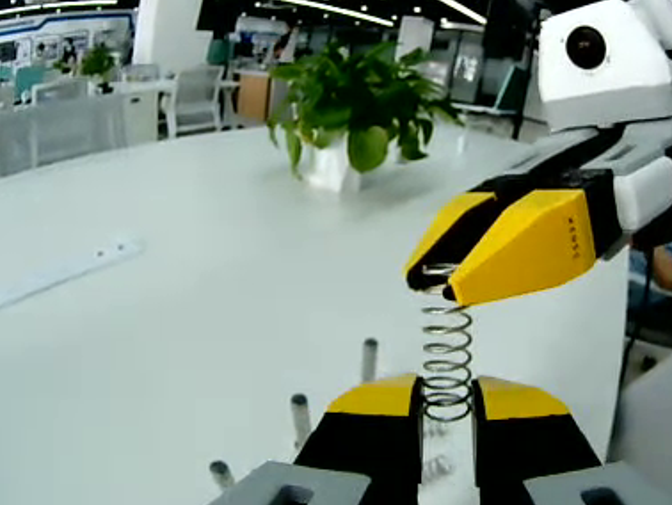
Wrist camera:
Prompt: Where along the depth axis is point 560,196, counting from the camera (inches)?
Response: 3.8 in.

Prompt: What's the range from the camera to point 642,269 (inches)?
Response: 33.0 in.

Prompt: Is point 498,228 less than 1.6 in from the camera? Return a boolean.
Response: False

